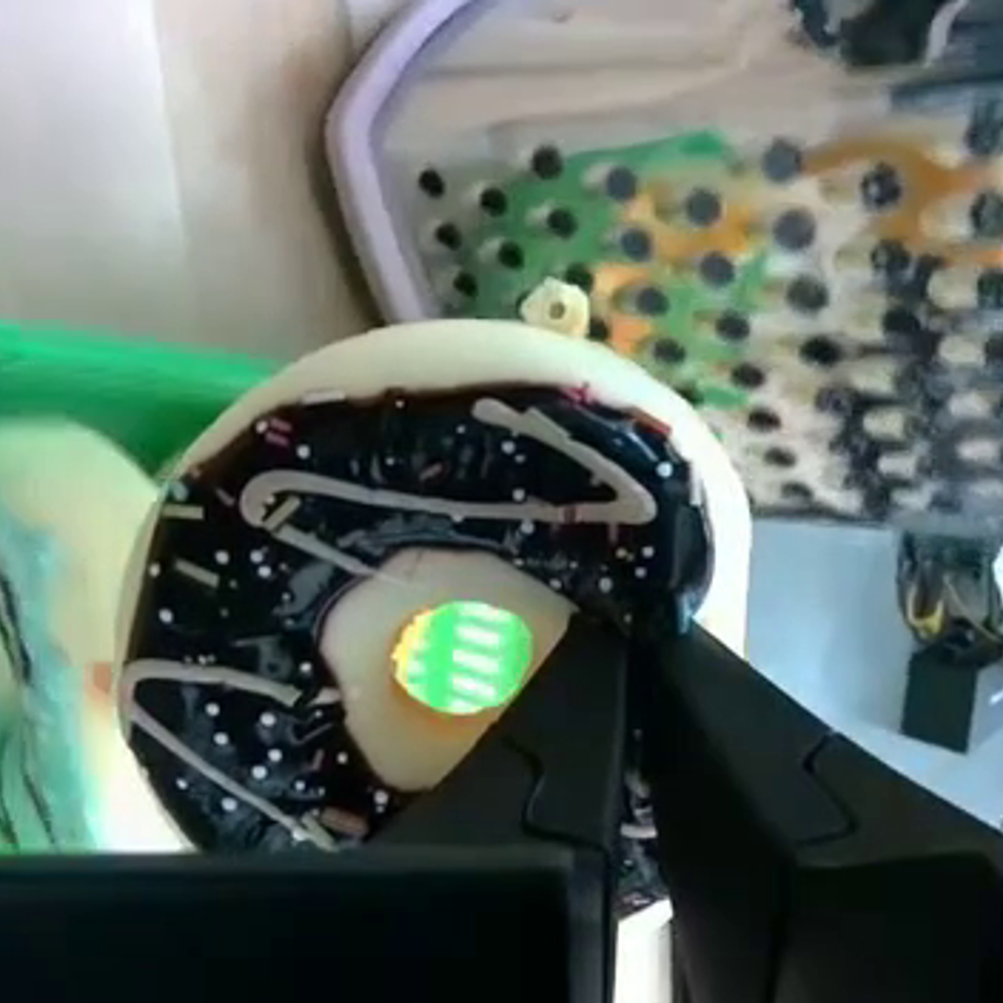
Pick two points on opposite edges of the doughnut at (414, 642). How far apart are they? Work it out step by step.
Real size: about 7.4 cm
Edge pixels: (121, 707), (694, 414)
Size in the image = sqrt((694 - 121)^2 + (707 - 414)^2) = 644 px
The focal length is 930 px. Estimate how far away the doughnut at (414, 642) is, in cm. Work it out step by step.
Distance from the camera = focal length * real size / size in the image = 930 * 7.4 / 644 = 10.7 cm
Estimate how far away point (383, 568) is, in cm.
10.3
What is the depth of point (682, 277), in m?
0.188
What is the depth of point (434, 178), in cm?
21.2
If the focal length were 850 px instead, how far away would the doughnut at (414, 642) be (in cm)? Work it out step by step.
Distance from the camera = focal length * real size / size in the image = 850 * 7.4 / 644 = 9.8 cm
